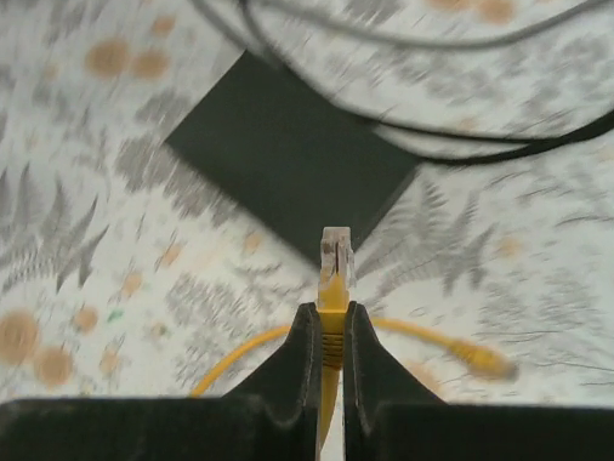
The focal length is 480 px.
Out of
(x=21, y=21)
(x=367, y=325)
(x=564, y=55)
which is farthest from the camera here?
(x=21, y=21)

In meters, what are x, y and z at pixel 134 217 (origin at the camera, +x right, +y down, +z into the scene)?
(-0.131, -0.009, 0.372)

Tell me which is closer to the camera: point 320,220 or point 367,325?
point 367,325

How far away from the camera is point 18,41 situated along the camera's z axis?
44.3cm

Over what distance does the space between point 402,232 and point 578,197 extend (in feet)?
0.40

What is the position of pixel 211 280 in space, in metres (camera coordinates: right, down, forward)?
(-0.068, 0.036, 0.346)

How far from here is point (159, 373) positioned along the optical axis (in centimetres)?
33.4

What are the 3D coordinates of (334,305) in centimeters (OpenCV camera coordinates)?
(0.8, 2.1, 13.3)

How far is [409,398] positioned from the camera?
7.5 centimetres

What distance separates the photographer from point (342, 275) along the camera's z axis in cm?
13.6

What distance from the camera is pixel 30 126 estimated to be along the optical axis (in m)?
0.41

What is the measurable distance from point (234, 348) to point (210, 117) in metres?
0.17

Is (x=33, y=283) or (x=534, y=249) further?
(x=33, y=283)

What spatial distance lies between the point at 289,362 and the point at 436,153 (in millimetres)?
277

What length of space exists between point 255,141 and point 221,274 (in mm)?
98

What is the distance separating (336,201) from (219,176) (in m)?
0.09

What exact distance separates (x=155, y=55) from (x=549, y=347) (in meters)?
0.38

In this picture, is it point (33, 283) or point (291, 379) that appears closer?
point (291, 379)

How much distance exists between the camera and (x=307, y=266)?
0.34m

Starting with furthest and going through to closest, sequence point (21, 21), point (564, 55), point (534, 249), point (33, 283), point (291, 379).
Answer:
point (21, 21)
point (33, 283)
point (564, 55)
point (534, 249)
point (291, 379)

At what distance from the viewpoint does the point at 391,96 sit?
14.26 inches

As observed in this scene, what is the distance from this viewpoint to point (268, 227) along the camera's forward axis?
323 mm

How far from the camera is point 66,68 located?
1.395 feet
